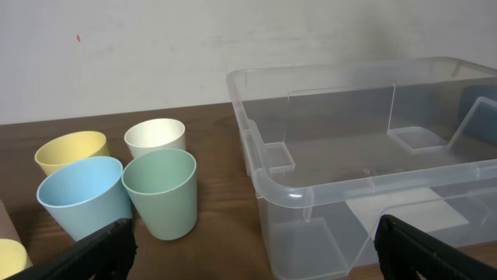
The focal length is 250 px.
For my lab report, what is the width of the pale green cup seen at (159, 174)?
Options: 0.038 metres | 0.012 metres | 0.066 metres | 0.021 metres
0.066 metres
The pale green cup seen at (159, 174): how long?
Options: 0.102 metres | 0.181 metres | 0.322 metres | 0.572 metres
0.102 metres
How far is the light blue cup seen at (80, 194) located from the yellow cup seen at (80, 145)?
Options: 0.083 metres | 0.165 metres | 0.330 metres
0.083 metres
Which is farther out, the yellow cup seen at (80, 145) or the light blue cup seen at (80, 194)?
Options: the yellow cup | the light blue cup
the yellow cup
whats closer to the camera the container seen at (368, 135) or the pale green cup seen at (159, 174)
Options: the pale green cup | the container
the pale green cup
